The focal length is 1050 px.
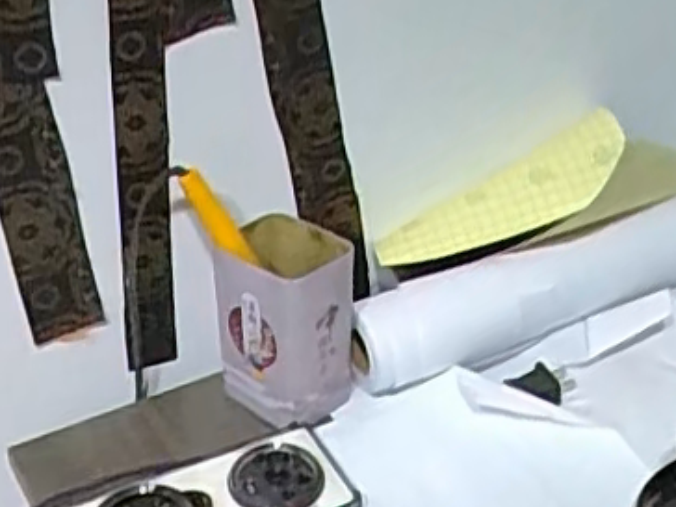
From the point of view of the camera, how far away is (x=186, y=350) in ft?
2.31

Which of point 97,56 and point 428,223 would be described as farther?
point 428,223

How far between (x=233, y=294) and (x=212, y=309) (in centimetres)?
3.7

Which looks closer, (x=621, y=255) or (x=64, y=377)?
(x=64, y=377)

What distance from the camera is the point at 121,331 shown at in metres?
0.67

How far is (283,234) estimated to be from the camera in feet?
2.22

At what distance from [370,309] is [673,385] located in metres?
0.21

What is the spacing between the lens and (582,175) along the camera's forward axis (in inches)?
28.93

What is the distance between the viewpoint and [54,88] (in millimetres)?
583

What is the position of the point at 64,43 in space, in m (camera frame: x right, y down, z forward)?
(-0.143, -0.109, 0.548)

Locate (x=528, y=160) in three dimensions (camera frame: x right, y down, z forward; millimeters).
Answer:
(133, -65, 740)

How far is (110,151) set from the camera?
615 mm

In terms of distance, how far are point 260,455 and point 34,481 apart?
0.511 feet

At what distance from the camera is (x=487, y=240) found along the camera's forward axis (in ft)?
2.40

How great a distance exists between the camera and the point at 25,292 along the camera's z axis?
0.64m

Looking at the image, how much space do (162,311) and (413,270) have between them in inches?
6.75

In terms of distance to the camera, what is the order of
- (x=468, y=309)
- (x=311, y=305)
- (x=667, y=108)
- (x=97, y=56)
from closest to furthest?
(x=97, y=56)
(x=311, y=305)
(x=468, y=309)
(x=667, y=108)

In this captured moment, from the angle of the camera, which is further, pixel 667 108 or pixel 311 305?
pixel 667 108

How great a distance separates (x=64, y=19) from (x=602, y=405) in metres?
0.41

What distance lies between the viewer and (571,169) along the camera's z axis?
2.419 ft

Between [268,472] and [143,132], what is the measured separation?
0.21 meters

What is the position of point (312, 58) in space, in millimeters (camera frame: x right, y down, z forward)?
(-16, -123, 662)

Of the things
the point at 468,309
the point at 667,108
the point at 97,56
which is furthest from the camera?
the point at 667,108
